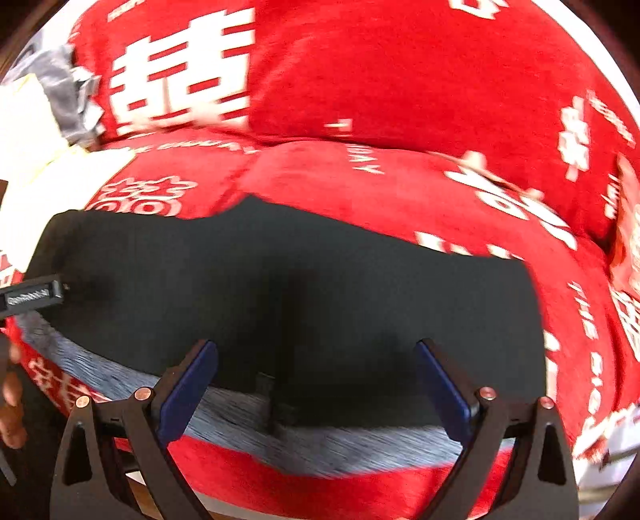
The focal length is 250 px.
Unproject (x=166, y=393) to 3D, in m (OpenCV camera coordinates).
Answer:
(-0.053, 0.044, 0.070)

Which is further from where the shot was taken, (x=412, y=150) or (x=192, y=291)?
(x=412, y=150)

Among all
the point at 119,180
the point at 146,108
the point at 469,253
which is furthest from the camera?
the point at 146,108

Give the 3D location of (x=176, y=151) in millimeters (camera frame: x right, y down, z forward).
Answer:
(-241, -211, 347)

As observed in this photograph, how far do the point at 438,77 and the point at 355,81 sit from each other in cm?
13.6

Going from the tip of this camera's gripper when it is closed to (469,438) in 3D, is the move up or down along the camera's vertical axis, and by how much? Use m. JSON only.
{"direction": "down", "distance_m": 0.018}

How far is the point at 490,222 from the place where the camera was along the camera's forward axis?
286 millimetres

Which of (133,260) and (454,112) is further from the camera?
(454,112)

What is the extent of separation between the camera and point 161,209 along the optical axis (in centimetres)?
26.5

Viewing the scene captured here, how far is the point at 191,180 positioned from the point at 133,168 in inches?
5.36

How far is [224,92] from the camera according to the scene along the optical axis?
34.3cm

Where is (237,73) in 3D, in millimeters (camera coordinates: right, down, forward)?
(-137, -355, 317)

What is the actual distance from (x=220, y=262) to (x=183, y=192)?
0.17m

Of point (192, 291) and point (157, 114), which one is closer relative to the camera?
point (192, 291)

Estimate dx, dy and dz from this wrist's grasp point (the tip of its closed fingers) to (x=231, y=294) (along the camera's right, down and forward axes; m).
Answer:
(-0.063, -0.020, 0.049)

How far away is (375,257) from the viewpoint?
7.68 inches

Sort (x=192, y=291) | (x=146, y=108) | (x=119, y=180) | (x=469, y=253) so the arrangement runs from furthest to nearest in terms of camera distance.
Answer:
(x=146, y=108), (x=119, y=180), (x=469, y=253), (x=192, y=291)

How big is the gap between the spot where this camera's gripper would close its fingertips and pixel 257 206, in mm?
145

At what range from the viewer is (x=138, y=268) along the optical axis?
18.5 centimetres

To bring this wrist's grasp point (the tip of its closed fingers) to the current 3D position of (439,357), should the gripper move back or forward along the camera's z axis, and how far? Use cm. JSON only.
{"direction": "back", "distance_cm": 3.6}

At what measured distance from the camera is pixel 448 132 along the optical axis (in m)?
0.32

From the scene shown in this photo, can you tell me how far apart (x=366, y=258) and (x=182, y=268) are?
0.15 metres

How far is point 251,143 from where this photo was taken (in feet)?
1.39

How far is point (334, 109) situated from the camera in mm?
343

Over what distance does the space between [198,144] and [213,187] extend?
0.14 meters

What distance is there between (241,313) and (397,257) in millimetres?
129

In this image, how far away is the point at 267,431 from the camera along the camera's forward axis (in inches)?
5.41
